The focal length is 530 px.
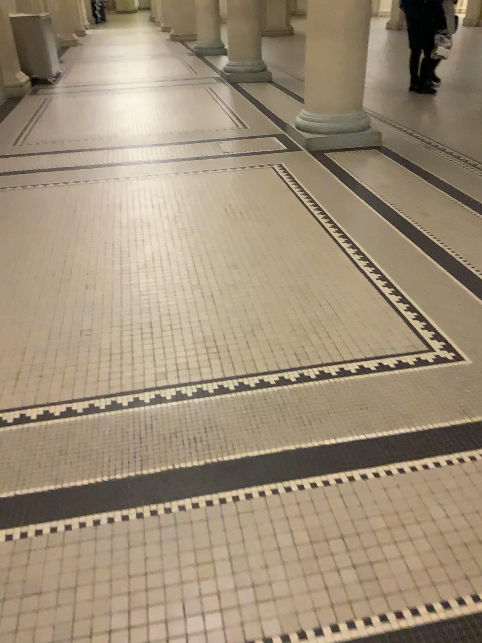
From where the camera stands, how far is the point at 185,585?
135cm

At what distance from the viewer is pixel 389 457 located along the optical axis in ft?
5.52

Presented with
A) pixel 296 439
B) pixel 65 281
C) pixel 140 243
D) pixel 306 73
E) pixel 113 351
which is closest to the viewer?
pixel 296 439

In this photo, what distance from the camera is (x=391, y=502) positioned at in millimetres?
1538

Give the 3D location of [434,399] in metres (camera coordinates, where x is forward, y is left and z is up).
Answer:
(1.91, -0.70, -0.31)

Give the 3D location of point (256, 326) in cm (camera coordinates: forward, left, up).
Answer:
(236, -7, -5)

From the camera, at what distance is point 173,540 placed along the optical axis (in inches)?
57.3

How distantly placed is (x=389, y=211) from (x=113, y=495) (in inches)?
105

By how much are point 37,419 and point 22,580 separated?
63 cm

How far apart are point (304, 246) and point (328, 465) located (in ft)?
5.45

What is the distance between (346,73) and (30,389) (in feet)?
13.0

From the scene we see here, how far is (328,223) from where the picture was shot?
3363 mm

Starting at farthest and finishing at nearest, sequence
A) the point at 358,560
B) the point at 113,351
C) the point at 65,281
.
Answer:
1. the point at 65,281
2. the point at 113,351
3. the point at 358,560

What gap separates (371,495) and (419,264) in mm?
1622

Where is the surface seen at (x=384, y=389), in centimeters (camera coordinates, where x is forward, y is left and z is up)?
(198, -54, -28)

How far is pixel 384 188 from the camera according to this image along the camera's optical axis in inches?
155

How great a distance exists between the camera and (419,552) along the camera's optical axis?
1403 millimetres

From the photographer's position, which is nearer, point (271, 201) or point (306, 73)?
point (271, 201)

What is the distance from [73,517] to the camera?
4.98 feet

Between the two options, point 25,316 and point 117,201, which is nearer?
point 25,316

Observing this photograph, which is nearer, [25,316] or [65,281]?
[25,316]

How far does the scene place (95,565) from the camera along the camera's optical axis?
140 cm

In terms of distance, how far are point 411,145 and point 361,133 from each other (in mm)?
469
